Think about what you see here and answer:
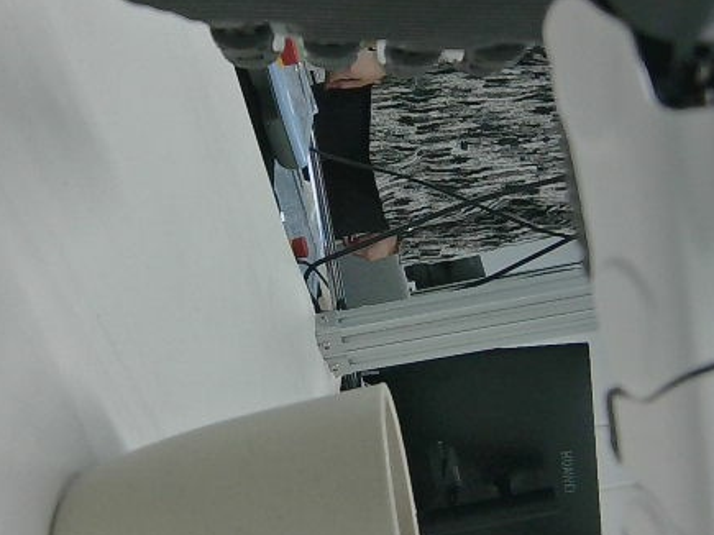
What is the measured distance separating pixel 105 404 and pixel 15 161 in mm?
96

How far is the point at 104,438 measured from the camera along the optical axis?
10.92 inches

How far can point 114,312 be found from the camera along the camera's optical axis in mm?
303

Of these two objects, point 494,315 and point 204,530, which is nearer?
point 204,530

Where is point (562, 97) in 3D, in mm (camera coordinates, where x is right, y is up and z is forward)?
(23, 19, 84)

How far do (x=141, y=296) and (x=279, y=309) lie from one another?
0.29 metres

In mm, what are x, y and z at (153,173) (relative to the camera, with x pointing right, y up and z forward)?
(-103, 48, 378)

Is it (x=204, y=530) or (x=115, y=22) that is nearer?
(x=204, y=530)

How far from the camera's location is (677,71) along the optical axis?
0.07 metres

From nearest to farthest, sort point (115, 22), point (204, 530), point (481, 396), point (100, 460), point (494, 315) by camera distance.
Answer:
1. point (204, 530)
2. point (100, 460)
3. point (115, 22)
4. point (494, 315)
5. point (481, 396)

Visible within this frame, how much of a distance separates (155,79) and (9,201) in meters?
0.19

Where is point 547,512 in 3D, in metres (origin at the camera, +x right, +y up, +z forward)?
(0.311, -0.400, 1.273)

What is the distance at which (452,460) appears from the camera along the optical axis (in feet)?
4.19

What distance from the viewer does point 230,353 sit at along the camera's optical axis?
461 mm

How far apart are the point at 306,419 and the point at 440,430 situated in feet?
3.50

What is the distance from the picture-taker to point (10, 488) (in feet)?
0.71

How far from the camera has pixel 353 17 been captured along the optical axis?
0.09m

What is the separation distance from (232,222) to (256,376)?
0.11 metres

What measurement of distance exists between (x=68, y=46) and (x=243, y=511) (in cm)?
20.2

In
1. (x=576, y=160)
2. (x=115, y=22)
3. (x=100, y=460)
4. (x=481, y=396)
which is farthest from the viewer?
(x=481, y=396)

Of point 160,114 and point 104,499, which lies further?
point 160,114

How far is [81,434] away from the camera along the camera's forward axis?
0.857ft

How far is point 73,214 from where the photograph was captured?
0.28 metres
